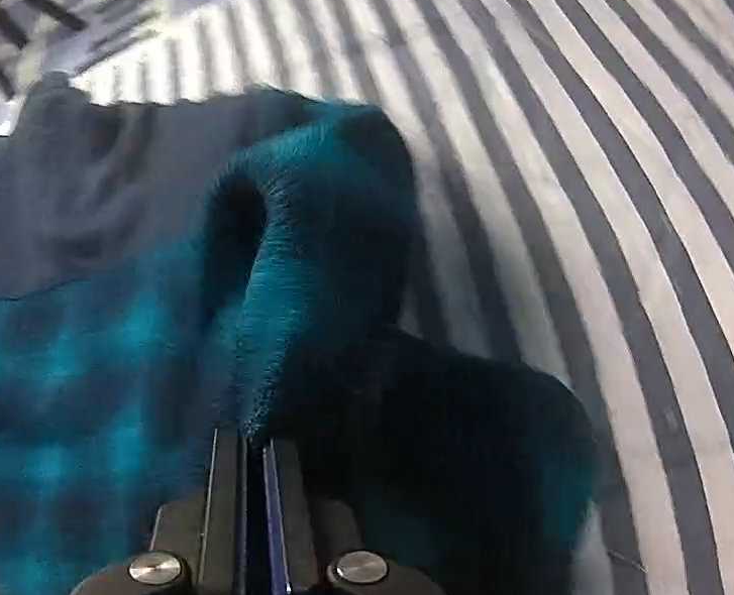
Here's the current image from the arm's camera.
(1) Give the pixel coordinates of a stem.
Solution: Stem not found
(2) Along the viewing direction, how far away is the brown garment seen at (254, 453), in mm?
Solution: Not in frame
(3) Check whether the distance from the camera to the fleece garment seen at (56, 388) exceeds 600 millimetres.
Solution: No
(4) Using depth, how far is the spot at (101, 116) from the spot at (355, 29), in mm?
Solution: 161 millimetres
